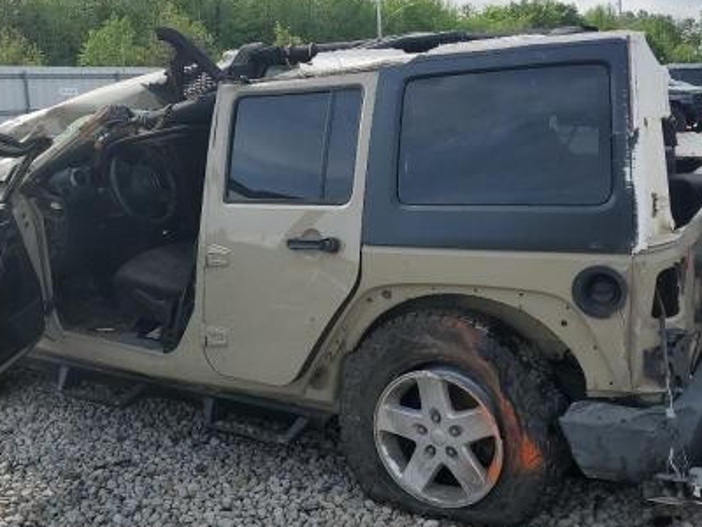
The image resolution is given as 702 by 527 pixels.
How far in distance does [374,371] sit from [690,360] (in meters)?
1.18

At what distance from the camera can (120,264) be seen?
16.2 ft

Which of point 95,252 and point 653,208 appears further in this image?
point 95,252

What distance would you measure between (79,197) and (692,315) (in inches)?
125

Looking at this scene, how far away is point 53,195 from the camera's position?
4455mm

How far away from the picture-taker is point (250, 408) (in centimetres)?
394

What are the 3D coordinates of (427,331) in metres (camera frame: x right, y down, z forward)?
(0.30, 0.26, 3.27)

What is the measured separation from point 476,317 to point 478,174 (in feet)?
1.80

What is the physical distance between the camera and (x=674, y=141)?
4120 mm

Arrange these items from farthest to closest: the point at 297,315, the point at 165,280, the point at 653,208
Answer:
1. the point at 165,280
2. the point at 297,315
3. the point at 653,208

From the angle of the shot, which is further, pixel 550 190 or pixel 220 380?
pixel 220 380

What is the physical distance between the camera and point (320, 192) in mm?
3489

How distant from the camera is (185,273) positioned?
14.5 ft

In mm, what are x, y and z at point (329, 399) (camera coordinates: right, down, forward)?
(-98, 600, 3675)

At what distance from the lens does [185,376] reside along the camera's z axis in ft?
13.0

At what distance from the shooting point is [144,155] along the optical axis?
15.1 feet

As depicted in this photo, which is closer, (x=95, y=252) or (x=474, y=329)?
(x=474, y=329)

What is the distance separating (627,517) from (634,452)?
0.59m

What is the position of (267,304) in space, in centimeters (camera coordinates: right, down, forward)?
(-36, 18, 359)

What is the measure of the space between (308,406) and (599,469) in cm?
131

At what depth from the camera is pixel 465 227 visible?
3160 millimetres

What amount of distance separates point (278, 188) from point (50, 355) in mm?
1814

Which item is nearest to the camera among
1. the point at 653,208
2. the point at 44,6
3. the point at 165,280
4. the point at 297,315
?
the point at 653,208
